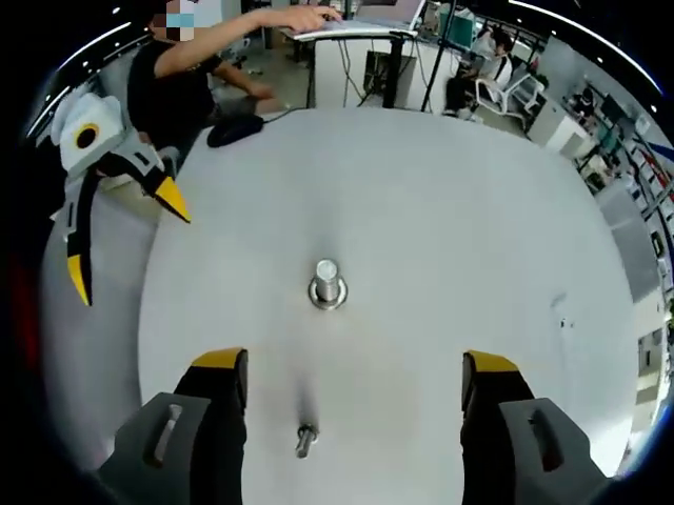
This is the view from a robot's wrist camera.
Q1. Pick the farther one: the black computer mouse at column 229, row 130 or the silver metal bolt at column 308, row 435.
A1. black computer mouse

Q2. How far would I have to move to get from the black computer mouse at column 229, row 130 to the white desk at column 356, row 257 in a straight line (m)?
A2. 0.328

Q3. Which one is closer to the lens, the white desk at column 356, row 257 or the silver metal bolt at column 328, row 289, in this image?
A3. silver metal bolt

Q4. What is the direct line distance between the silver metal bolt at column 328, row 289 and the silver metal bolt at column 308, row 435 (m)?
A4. 0.132

